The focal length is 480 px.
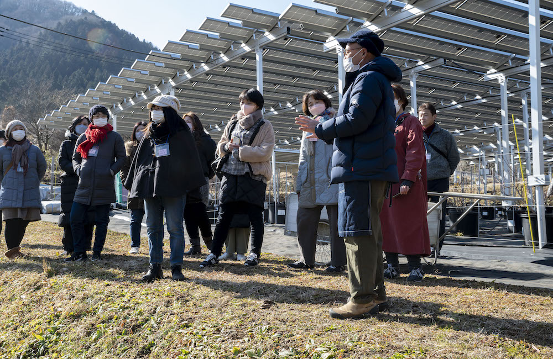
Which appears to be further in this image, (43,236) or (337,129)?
(43,236)

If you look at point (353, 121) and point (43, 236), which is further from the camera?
point (43, 236)

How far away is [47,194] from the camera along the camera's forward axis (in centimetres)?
1983

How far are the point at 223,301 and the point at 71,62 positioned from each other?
274 ft

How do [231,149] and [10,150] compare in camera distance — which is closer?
[231,149]

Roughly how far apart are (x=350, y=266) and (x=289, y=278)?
141 centimetres

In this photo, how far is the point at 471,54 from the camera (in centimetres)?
1305

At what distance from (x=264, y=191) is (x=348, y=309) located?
226cm

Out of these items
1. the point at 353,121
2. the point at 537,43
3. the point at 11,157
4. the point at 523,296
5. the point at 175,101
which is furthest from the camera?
the point at 537,43

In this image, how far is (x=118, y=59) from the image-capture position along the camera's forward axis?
262ft

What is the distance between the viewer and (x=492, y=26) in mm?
11625

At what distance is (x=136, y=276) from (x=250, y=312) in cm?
174

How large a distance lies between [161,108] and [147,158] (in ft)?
1.52

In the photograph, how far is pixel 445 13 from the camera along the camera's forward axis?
35.7 feet

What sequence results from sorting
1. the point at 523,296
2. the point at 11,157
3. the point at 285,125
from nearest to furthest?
the point at 523,296 → the point at 11,157 → the point at 285,125

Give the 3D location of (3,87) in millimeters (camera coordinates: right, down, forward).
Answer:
(-35482, -11971, 62812)

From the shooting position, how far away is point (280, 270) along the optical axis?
4824mm

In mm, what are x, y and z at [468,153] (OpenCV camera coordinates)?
(12063, -1614, 30328)

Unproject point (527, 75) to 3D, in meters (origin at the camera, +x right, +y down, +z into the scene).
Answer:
(7.85, -3.25, 15.12)

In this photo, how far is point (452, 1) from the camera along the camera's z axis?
9.11 meters

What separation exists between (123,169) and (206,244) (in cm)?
174

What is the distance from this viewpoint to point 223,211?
4.96m

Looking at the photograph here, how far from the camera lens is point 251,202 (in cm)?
488
